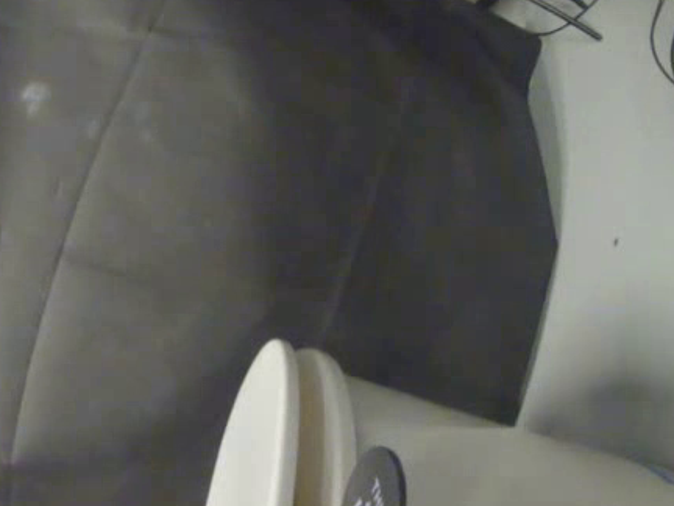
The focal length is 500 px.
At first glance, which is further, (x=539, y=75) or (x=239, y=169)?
(x=539, y=75)

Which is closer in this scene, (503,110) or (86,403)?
(86,403)

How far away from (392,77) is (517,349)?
406 millimetres

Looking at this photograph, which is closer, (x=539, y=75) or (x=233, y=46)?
(x=233, y=46)

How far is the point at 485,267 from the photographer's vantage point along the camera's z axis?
0.575 metres

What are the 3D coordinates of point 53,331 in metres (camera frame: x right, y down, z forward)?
(-0.311, 0.088, 0.482)

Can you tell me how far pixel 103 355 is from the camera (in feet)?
1.610

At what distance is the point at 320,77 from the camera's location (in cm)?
55.1

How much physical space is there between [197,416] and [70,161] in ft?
1.158

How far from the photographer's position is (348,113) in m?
0.556

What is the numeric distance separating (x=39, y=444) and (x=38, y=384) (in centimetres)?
8.3

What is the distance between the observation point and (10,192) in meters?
0.481

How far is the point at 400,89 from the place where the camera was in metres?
0.579

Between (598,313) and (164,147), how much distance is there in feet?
1.680

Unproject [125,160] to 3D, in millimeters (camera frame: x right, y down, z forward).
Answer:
(-227, -122, 505)

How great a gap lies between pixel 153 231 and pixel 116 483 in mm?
332

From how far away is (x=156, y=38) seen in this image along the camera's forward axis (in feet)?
1.679

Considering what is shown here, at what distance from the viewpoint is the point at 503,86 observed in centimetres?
64.5

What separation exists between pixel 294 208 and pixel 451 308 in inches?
8.60

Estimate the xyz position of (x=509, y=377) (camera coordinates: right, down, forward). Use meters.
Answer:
(0.210, 0.167, 0.566)

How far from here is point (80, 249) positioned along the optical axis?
19.41 inches
